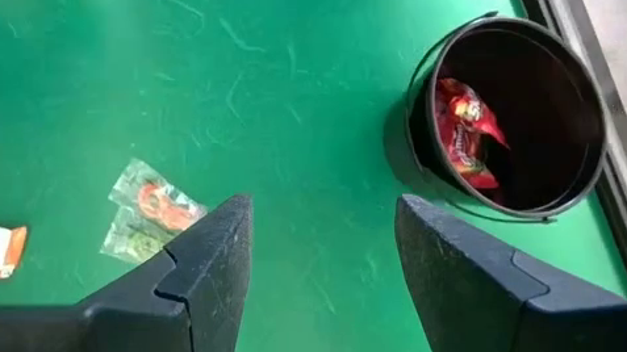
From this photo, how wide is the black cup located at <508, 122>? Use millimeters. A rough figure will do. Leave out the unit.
153

